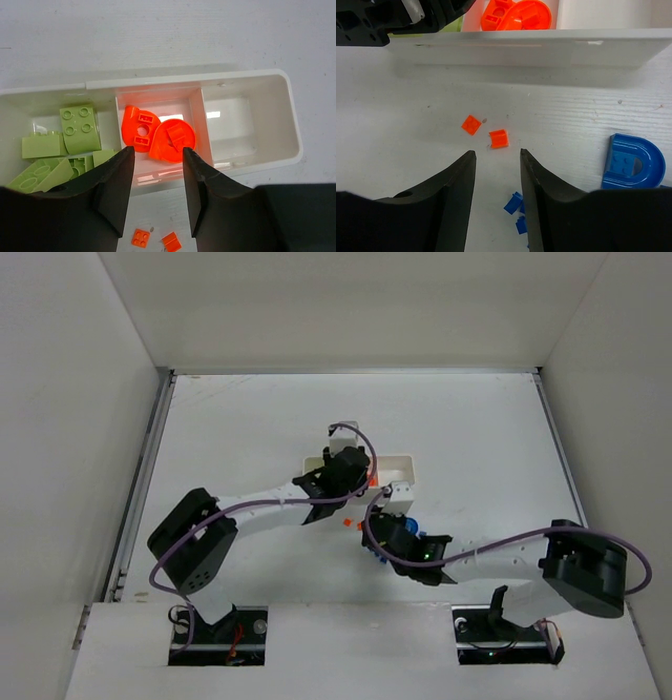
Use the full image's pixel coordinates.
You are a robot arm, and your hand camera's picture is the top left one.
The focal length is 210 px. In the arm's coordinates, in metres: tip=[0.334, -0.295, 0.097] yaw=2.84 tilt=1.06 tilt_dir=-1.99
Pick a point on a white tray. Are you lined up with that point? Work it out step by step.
White tray: pixel (252, 79)
Going straight down, the gripper lands at: (151, 154)
Offset right in the picture ≈ 0.098 m
Offset up in the picture ≈ 0.076 m
Picture right, in the arm's axes = (cos(yaw), sin(yaw)) = (cos(2.84), sin(2.84)) = (-0.955, 0.297)
Picture up, in the arm's axes = (-sin(yaw), cos(yaw)) = (-0.297, -0.955)
Move = offset right × picture right + offset up × picture up = 0.098 × (-0.955, 0.297) + 0.076 × (-0.297, -0.955) = (-0.116, -0.043) m
New position = tip + move = (0.334, -0.295) + (-0.116, -0.043) = (0.218, -0.338) m
Length of the move = √((-0.116)² + (-0.043)²) = 0.124 m
Lined up (within 0.02 m)? 0.124 ≥ 0.02, so no
